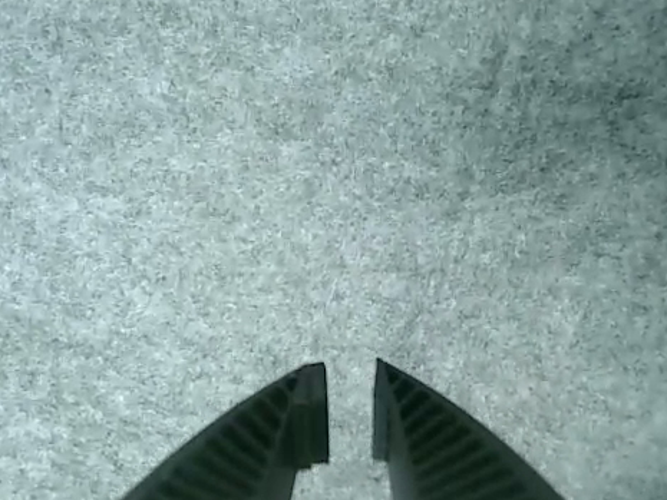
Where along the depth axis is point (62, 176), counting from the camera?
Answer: 236 millimeters.
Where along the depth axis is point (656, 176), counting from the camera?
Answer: 209 millimeters.
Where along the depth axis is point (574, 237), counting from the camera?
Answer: 216 millimeters.
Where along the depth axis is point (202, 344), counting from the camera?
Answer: 243 millimeters.
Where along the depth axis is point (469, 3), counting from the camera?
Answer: 206 millimeters.
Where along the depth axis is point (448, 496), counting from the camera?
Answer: 93 millimeters.
